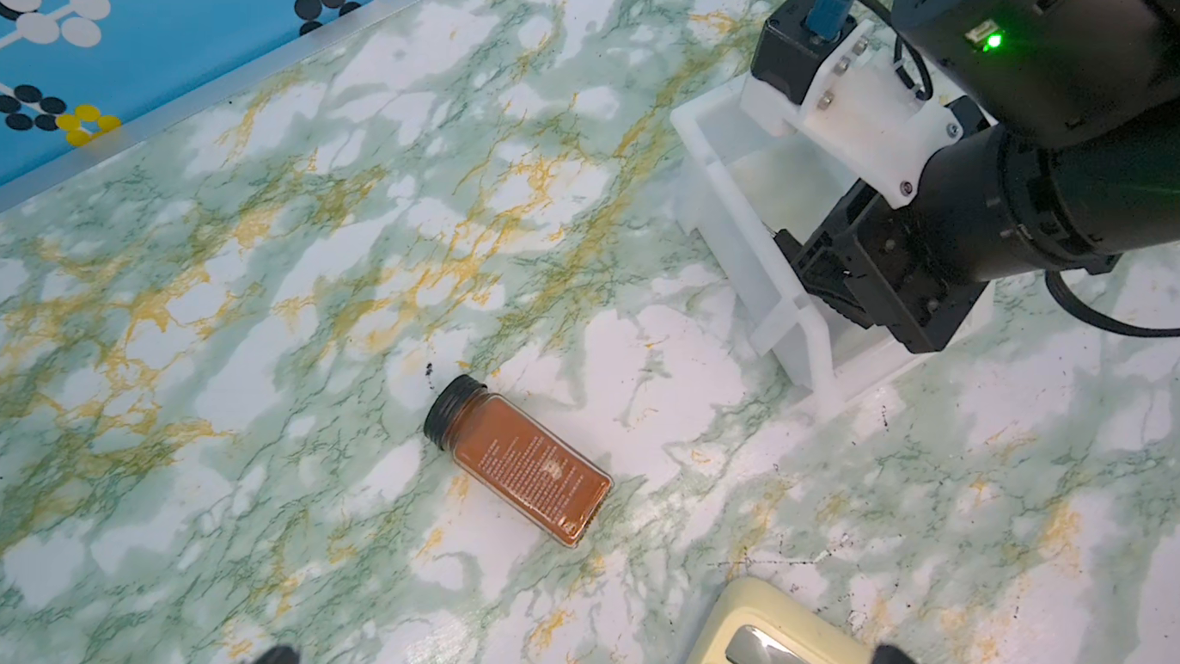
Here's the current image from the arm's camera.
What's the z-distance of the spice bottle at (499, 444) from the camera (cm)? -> Its depth is about 31.3 cm.
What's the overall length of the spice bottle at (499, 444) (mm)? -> around 105 mm
